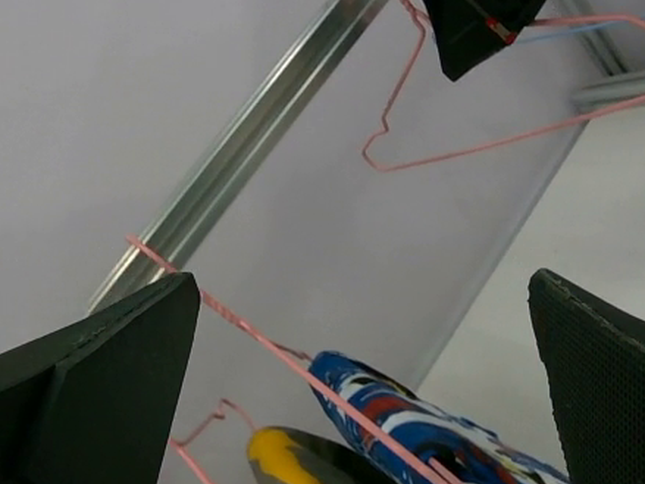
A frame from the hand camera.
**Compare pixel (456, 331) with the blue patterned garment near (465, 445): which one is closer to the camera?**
blue patterned garment near (465, 445)

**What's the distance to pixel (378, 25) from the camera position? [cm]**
77.7

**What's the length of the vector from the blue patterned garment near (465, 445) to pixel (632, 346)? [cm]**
31.8

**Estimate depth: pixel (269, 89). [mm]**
377

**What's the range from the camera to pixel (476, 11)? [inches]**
12.6

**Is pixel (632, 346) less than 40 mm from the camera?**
no

